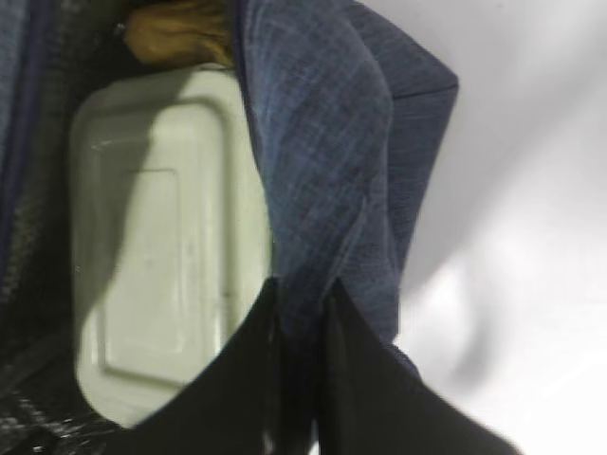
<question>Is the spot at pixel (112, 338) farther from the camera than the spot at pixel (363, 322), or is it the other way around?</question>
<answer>It would be the spot at pixel (112, 338).</answer>
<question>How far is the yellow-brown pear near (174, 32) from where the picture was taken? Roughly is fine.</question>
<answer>About 18 centimetres from the camera.</answer>
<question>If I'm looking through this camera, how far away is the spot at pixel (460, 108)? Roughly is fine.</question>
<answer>Approximately 23 centimetres.</answer>
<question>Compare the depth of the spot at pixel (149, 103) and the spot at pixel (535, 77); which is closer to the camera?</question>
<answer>The spot at pixel (149, 103), it seems.</answer>
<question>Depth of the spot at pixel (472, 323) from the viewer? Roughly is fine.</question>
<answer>Estimated at 24 centimetres.</answer>
